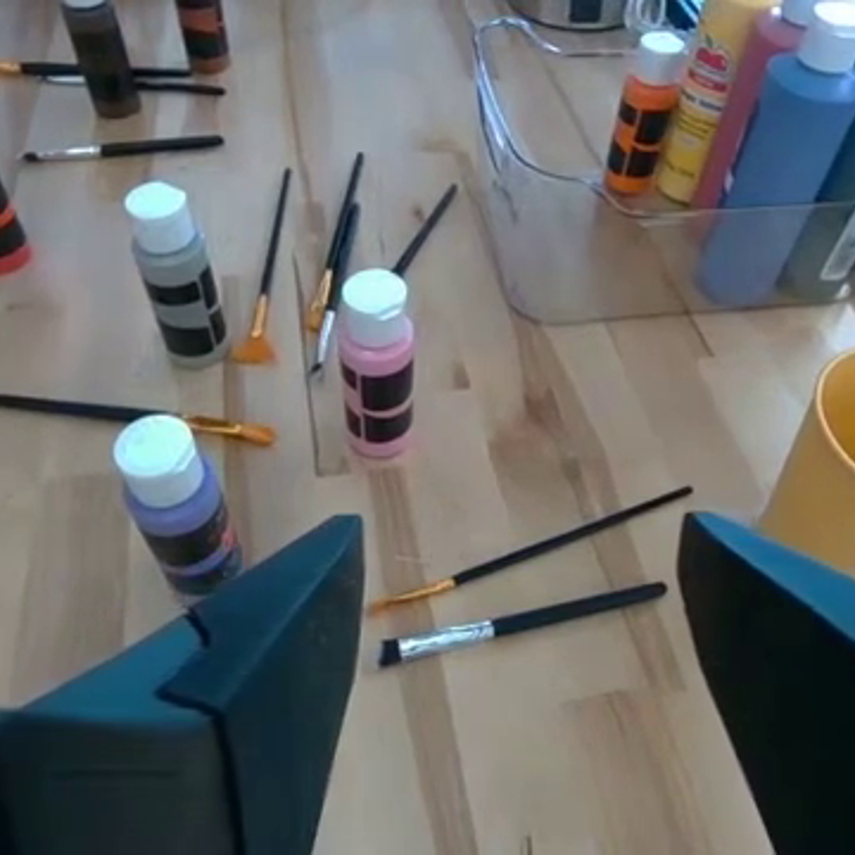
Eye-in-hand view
Query: In a Ken Burns effect going from the pink bottle at 378,345 to the purple bottle at 172,490, does the view drift right or left?
Result: left
Query: Would pushing the purple bottle at 172,490 to the right, as seen from the camera, move it toward the pink bottle at 378,345?
Result: yes
Query: Is 'go left' good advice for getting the gripper to the grey-labelled bottle at 172,260, judging by the camera view?
Result: yes
Query: If the grey-labelled bottle at 172,260 were moved to the opposite side of the gripper, would it then be to the left of the gripper from the camera's view?
Result: no
